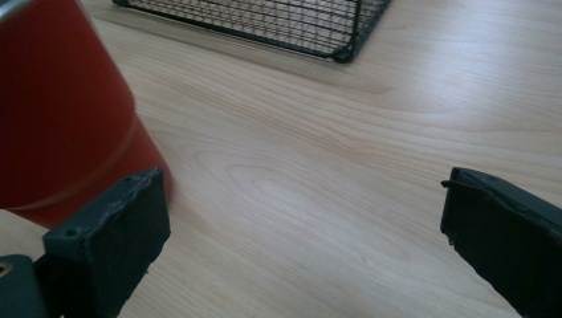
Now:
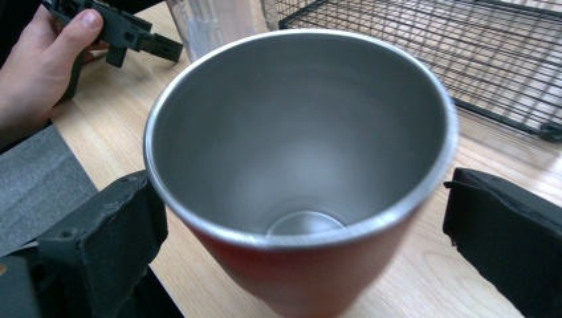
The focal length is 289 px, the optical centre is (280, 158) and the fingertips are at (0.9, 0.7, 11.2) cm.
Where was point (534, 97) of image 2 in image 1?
[320, 26]
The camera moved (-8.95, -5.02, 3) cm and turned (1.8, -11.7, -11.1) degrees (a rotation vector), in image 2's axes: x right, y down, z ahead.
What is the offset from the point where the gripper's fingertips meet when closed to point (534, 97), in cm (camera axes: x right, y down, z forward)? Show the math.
In image 1: (320, 26)
Lens distortion: small
Corrected for the turn = (320, 26) rotated by (-1.8, 11.7, 11.1) degrees = (407, 46)
Disparity in x = 407 - 534 = -127 px
Pixels from centre = 407 - 280 = 127 px
Depth = (focal length * move right - pixels from centre * move ahead) / disparity = (289 * (-8.95) - 127 * 3) / (-127) = (-2586.55 - 381) / (-127) = -2967.55 / (-127) = 23.4 cm
Right of the camera ~ 20.8 cm
Down from the camera ~ -5.0 cm
From the fingertips = (right, down, depth) - fingertips = (20.8, -5.0, 23.4) - (0.9, 0.7, 11.2) = (19.9, -5.7, 12.2) cm
Between the fingers? no
